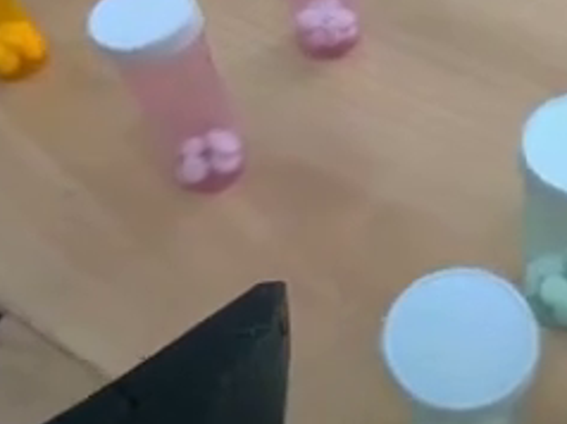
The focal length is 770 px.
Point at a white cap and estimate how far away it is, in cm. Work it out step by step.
Position in the image: (460, 325)
Endpoints: (382, 339), (539, 339)
Size in the image = 539 - 382 = 157 px
Physical size: about 2.6 cm
Distance from the camera = focal length * physical size / size in the image = 770 * 2.6 / 157 = 12.8 cm
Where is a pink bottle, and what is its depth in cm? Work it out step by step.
Position in the image: (144, 20)
Endpoints: (139, 105), (214, 62)
Size in the image = sqrt((214 - 139)^2 + (105 - 62)^2) = 86 px
Physical size: about 2.2 cm
Distance from the camera = focal length * physical size / size in the image = 770 * 2.2 / 86 = 19.7 cm
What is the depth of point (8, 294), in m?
0.216
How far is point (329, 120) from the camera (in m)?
0.242
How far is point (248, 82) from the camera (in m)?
0.256
